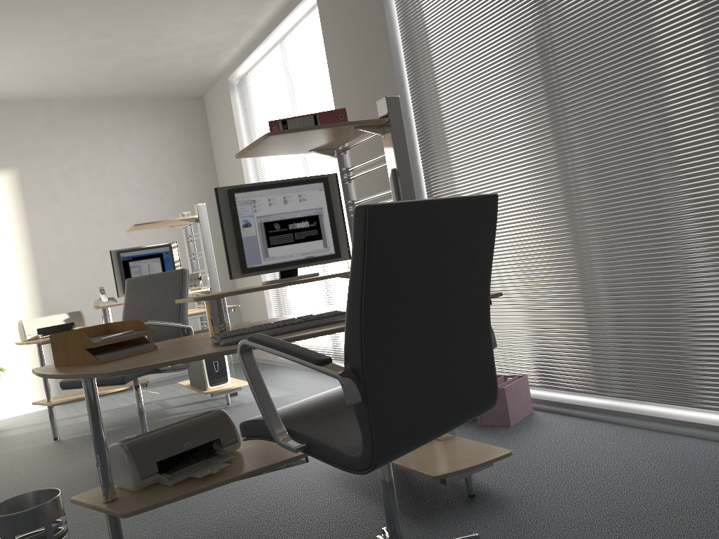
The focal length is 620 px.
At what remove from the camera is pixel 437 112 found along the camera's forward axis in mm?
3694

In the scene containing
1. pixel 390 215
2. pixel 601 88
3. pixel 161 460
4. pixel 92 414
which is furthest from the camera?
pixel 601 88

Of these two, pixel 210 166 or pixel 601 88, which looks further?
pixel 210 166

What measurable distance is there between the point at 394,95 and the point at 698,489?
2.76 meters

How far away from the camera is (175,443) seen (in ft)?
7.25

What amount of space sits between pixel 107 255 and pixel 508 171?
4.56 m

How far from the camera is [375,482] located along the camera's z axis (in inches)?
102

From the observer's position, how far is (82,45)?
502 cm

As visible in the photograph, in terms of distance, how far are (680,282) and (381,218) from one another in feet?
5.85

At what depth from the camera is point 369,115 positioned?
4.19 m

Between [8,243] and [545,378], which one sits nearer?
[545,378]

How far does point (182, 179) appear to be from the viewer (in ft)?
22.2

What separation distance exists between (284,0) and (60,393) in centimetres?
421

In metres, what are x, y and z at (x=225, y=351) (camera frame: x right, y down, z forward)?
(-0.40, 0.24, 1.85)

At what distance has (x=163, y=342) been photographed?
2.49 m

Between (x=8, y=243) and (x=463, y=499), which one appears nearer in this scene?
(x=463, y=499)

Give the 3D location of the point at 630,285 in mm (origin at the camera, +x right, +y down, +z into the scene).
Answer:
(1200, 70, 2753)

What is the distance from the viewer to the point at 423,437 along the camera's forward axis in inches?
58.3

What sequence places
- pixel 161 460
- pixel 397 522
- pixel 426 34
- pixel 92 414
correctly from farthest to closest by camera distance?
pixel 426 34 > pixel 161 460 > pixel 92 414 > pixel 397 522

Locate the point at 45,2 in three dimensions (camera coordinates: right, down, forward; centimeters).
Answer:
(-213, -181, 422)

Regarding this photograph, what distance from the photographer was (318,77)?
4.85 meters

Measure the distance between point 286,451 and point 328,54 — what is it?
125 inches

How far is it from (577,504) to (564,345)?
1.17 meters
